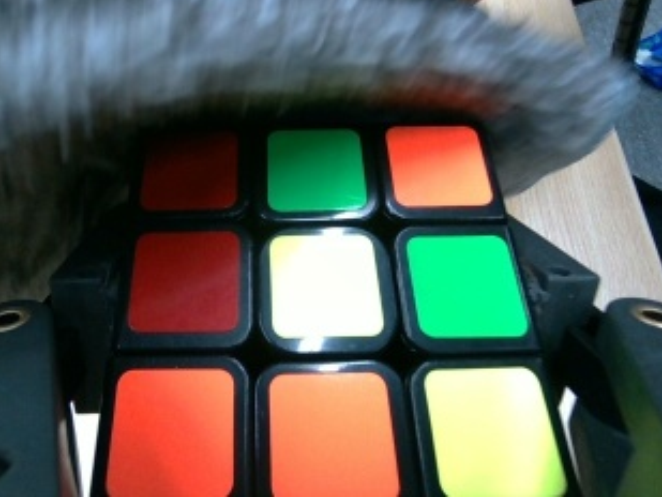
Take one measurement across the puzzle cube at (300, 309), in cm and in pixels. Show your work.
True span: about 6.3 cm
Edge pixels: (115, 311), (528, 307)
Span in the image = sqrt((528 - 115)^2 + (311 - 307)^2) = 413 px
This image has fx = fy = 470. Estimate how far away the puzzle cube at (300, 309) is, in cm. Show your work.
Distance = focal length * true span / span in the image = 470 * 6.3 / 413 = 7.2 cm
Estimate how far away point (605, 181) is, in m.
0.225
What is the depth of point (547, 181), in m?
0.231
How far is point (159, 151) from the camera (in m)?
0.084
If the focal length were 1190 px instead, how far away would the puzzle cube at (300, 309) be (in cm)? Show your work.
Distance = focal length * true span / span in the image = 1190 * 6.3 / 413 = 18.2 cm
